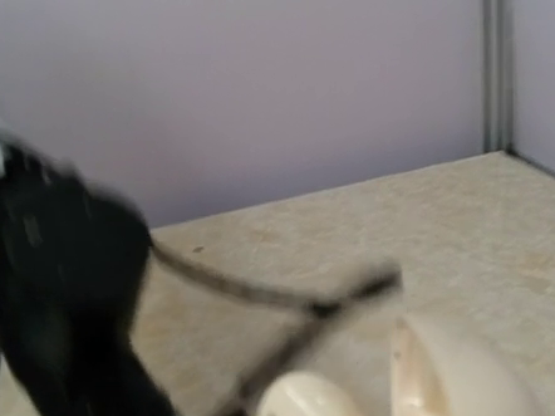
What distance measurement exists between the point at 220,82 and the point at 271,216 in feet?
0.612

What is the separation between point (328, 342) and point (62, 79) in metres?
0.461

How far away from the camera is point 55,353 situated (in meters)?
0.250

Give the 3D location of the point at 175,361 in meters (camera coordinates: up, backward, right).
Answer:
(-0.134, -0.549, -0.090)

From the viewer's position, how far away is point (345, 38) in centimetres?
85.5

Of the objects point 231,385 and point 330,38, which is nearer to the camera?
point 231,385

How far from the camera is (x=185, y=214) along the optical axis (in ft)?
2.859

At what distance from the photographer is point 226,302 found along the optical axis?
0.631 meters

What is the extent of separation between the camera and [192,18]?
78.1 centimetres

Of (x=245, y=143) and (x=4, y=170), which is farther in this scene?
(x=245, y=143)

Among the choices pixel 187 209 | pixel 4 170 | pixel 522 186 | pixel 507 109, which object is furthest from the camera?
pixel 507 109

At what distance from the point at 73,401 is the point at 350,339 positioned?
32.2cm

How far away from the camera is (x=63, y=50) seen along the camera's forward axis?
0.746m

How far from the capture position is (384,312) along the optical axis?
584mm

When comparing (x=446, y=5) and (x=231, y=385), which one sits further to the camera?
(x=446, y=5)

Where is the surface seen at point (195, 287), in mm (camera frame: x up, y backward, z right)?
(-83, -667, -86)

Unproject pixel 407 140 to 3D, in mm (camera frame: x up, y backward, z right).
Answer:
(102, -946, 194)

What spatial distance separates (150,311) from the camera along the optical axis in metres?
0.630

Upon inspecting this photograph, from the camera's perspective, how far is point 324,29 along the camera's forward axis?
2.760ft

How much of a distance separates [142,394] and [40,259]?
0.279ft

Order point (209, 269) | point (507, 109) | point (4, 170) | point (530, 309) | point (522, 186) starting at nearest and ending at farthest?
1. point (4, 170)
2. point (530, 309)
3. point (209, 269)
4. point (522, 186)
5. point (507, 109)

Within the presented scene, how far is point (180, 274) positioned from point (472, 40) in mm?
562

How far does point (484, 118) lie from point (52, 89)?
63.9cm
